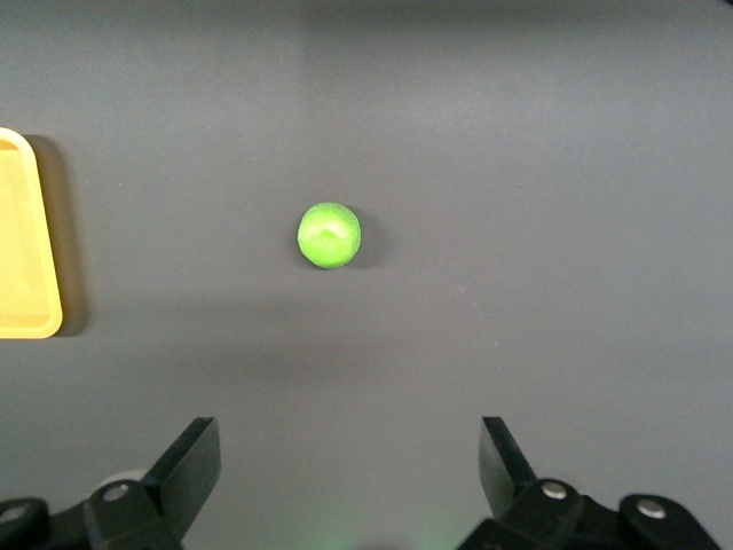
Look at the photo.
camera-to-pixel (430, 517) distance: 645 millimetres
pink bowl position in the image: not found
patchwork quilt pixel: no patchwork quilt in this image
